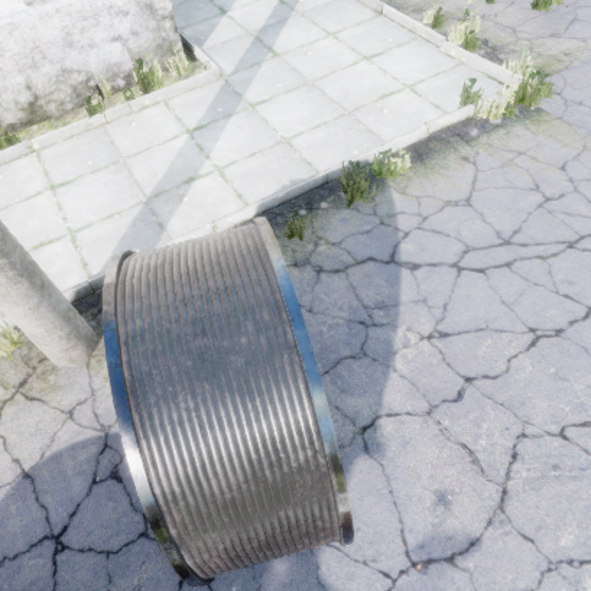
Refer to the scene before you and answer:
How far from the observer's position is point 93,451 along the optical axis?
12.7ft

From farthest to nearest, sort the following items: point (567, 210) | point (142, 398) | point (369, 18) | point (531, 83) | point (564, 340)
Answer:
point (369, 18), point (531, 83), point (567, 210), point (564, 340), point (142, 398)

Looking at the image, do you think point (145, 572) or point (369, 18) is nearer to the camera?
point (145, 572)

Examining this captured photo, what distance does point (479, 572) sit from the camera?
3138mm

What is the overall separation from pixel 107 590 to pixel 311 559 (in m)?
1.53

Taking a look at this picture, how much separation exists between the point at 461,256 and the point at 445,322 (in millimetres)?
874

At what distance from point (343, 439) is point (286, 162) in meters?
3.74

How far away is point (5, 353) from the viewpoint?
4.41 m

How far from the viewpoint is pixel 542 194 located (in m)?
5.39

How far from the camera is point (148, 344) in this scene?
2066 millimetres

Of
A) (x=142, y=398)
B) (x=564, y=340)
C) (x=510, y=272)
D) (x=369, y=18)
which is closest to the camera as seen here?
(x=142, y=398)

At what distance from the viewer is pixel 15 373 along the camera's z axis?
174 inches

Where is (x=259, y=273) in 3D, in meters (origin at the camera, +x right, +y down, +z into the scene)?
(-0.18, -0.10, 2.25)

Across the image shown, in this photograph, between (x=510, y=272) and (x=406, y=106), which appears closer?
(x=510, y=272)

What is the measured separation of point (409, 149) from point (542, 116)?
177 cm

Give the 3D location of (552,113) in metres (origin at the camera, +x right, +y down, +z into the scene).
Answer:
(3.26, -2.28, 6.28)

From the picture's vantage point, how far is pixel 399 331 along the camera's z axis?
4.42m

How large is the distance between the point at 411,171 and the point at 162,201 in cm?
307

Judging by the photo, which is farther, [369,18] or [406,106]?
[369,18]

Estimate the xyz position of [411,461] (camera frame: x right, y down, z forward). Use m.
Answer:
(0.92, 1.35, 3.65)

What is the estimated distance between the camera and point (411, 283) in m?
4.76

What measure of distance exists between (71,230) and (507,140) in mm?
5474

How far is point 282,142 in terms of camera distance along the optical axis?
6376 mm
